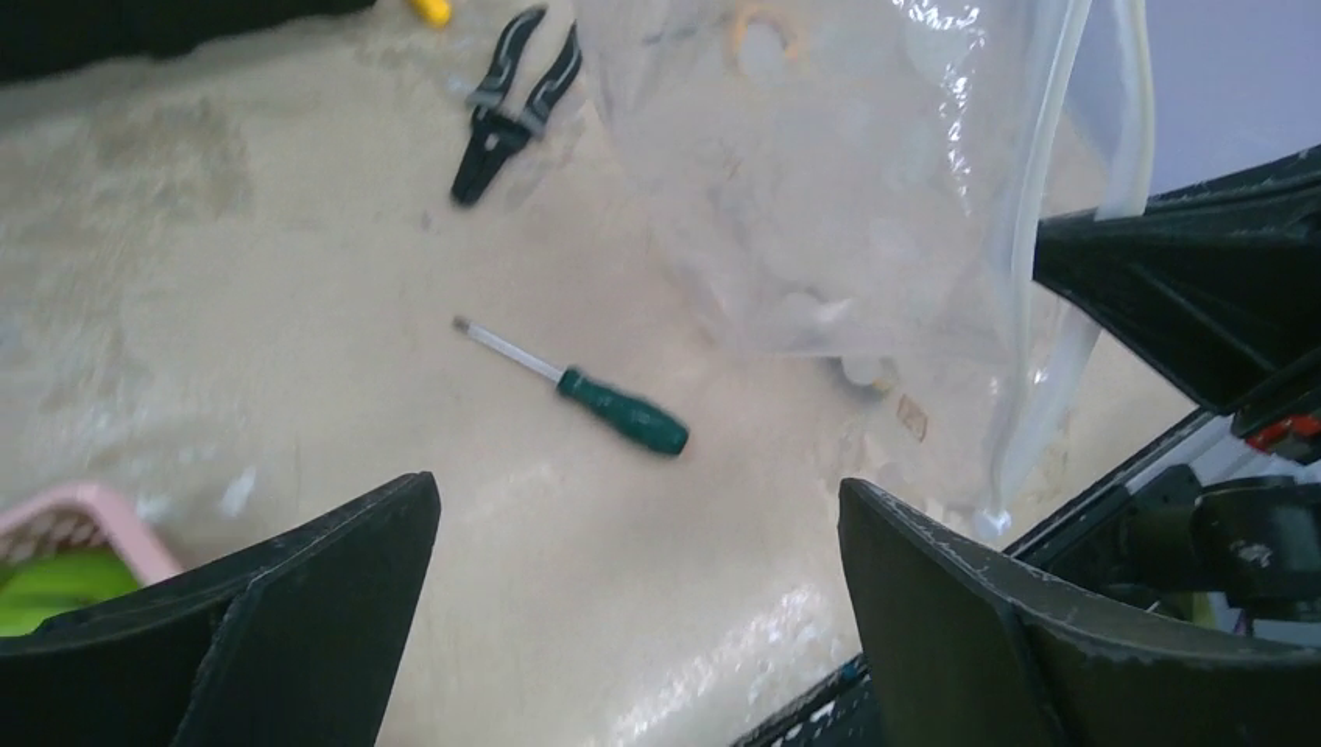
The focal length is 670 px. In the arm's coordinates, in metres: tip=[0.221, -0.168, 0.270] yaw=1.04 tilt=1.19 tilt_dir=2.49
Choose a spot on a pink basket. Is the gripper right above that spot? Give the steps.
Pink basket: at (80, 514)
Where the gripper would land: (514, 558)
Error right in the image ≈ -0.182 m
Error up in the image ≈ 0.007 m
Image right, in the arm's axes = (cos(yaw), sin(yaw)) = (cos(1.04), sin(1.04)) = (0.506, 0.862)
Image up, in the arm's axes = (-sin(yaw), cos(yaw)) = (-0.862, 0.506)
Move = error right × image right + error up × image up = -0.182 × (0.506, 0.862) + 0.007 × (-0.862, 0.506) = (-0.098, -0.153) m
Target = tip + move = (0.221, -0.168) + (-0.098, -0.153) = (0.123, -0.321) m
Length of the move = √((-0.098)² + (-0.153)²) = 0.182 m
Lined up (within 0.02 m)? 0.182 ≥ 0.02, so no
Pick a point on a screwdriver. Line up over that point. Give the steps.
Screwdriver: at (644, 424)
Where the gripper would land: (514, 558)
Error right in the image ≈ 0.069 m
Error up in the image ≈ 0.080 m
Image right, in the arm's axes = (cos(yaw), sin(yaw)) = (cos(1.04), sin(1.04)) = (0.506, 0.862)
Image up, in the arm's axes = (-sin(yaw), cos(yaw)) = (-0.862, 0.506)
Move = error right × image right + error up × image up = 0.069 × (0.506, 0.862) + 0.080 × (-0.862, 0.506) = (-0.034, 0.100) m
Target = tip + move = (0.221, -0.168) + (-0.034, 0.100) = (0.187, -0.068) m
Length of the move = √((-0.034)² + 0.100²) = 0.106 m
Lined up already (within 0.02 m)? 0.106 ≥ 0.02, so no
